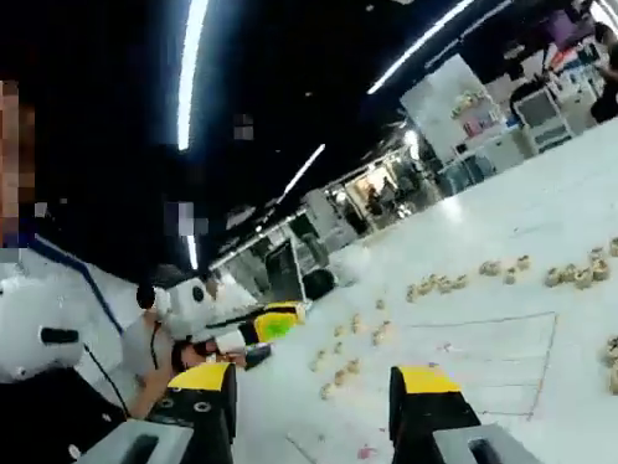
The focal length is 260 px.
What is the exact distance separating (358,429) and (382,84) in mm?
4961

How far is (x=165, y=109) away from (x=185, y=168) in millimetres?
1135

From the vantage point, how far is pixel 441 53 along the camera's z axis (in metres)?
3.676

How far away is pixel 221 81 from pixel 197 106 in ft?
1.214

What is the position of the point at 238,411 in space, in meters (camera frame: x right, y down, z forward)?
(-0.141, 0.352, 0.415)

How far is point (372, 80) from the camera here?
12.162ft

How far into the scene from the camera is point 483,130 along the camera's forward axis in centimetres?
291.7

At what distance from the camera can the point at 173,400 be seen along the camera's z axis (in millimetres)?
70

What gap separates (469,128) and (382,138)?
220.4 cm

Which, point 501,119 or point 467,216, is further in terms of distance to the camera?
point 501,119

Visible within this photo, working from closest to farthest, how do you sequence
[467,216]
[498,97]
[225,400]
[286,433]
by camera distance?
1. [225,400]
2. [286,433]
3. [467,216]
4. [498,97]

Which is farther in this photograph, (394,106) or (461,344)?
(394,106)

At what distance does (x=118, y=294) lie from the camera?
11.211 feet

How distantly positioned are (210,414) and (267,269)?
3.636ft

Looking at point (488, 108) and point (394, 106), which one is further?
point (394, 106)

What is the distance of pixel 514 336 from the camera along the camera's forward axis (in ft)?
0.632

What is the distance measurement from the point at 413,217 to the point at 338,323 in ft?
2.815

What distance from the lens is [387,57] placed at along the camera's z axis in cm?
322.7

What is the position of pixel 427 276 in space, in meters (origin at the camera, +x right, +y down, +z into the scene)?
(0.247, 0.090, 0.502)

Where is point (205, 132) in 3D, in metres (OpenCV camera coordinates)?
(-1.251, -1.219, 2.839)

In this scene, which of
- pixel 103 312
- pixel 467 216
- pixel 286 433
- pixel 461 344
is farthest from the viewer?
pixel 103 312

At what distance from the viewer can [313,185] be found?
576.1 centimetres

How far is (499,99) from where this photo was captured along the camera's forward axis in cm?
342.6
